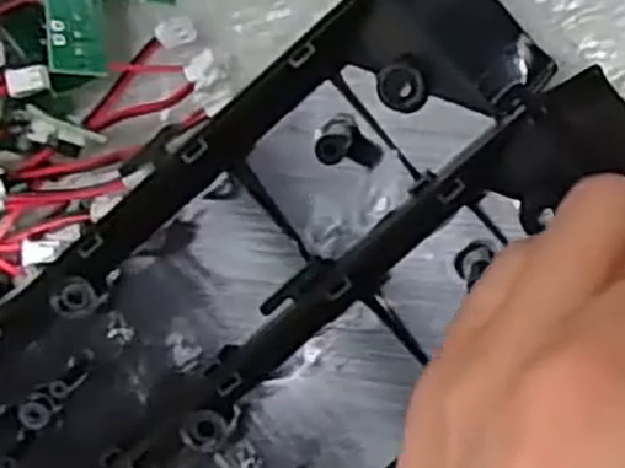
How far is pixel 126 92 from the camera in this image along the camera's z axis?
0.911 feet

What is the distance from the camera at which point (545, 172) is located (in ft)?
0.796

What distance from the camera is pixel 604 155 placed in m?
0.235

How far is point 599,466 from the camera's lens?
13.7 cm

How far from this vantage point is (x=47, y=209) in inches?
11.27

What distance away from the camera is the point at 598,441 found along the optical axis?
0.138 m

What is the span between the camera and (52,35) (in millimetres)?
263
